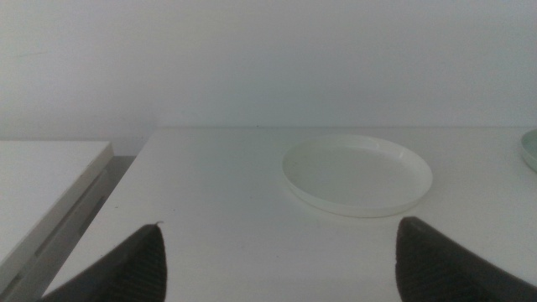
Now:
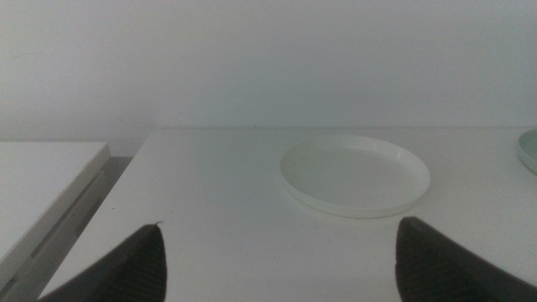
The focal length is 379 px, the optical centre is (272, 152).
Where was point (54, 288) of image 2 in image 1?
[56, 286]
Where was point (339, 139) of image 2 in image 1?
[341, 139]
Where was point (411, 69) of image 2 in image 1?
[413, 68]
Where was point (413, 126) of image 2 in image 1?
[415, 125]
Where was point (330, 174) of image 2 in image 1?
[331, 174]
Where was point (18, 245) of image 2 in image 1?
[21, 243]
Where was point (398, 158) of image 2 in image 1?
[400, 157]
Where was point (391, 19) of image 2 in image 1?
[393, 18]
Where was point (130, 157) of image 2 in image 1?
[133, 156]
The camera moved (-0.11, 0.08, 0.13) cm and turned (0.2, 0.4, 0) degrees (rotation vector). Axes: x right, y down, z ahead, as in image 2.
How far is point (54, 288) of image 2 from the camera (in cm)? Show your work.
In image 1: (56, 286)
Lens distortion: small
With the camera's turn undone = (56, 286) rotated by (-0.2, -0.4, 0) degrees = (52, 288)
Shift in x = 52 - 54 = -2 px, too small to triangulate
Depth by eye ≈ 31.8 cm
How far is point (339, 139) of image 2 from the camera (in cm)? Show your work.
In image 1: (341, 139)
Lens distortion: small
With the camera's turn undone = (341, 139) rotated by (-0.2, -0.4, 0) degrees = (338, 140)
Shift in x = 338 - 339 = -1 px, too small to triangulate
Depth by eye ≈ 55.3 cm
